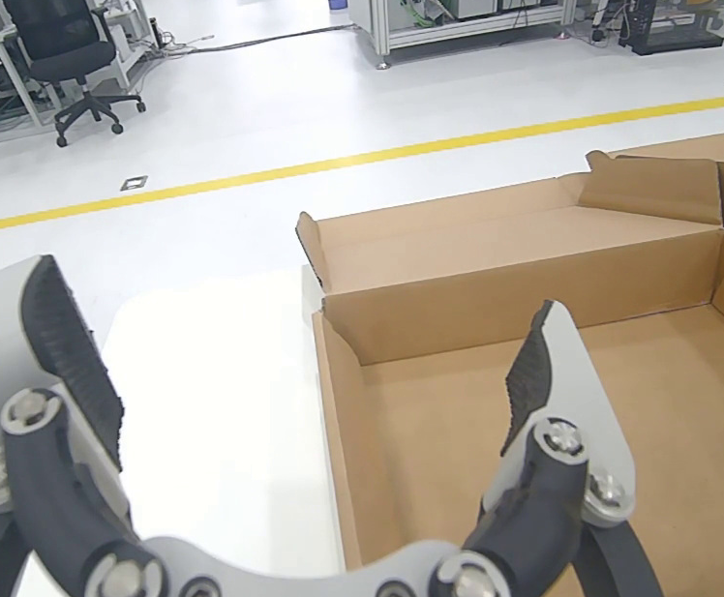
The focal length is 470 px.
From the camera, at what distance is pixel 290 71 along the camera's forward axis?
10.189 ft

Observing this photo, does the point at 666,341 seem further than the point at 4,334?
Yes

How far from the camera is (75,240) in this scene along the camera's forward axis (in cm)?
188.2

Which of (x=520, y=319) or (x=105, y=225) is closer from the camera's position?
(x=520, y=319)

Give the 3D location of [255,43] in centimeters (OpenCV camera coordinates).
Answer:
(-87.9, -213.9, 367.1)

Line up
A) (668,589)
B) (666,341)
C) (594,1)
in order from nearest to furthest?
1. (668,589)
2. (666,341)
3. (594,1)

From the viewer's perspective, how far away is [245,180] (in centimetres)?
210.2

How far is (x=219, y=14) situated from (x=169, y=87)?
5.472 feet

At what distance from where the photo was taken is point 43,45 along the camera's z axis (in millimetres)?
2494

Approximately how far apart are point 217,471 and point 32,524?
0.932ft

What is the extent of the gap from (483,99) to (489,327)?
7.868 ft

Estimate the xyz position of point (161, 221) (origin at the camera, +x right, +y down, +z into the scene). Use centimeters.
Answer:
(-88.1, -34.1, 193.0)

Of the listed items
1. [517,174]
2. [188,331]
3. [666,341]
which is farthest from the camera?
[517,174]

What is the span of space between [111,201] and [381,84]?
169.1cm

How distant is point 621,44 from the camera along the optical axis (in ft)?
9.271

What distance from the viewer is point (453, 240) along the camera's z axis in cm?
45.0

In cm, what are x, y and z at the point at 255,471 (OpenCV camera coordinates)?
(-7.6, 12.4, 32.7)

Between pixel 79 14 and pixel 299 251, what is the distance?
230.4 cm

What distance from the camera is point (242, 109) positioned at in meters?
2.704

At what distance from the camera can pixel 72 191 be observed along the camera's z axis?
7.277ft

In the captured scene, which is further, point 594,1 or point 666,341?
point 594,1

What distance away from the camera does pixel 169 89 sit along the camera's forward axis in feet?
10.290

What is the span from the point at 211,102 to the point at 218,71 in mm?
619
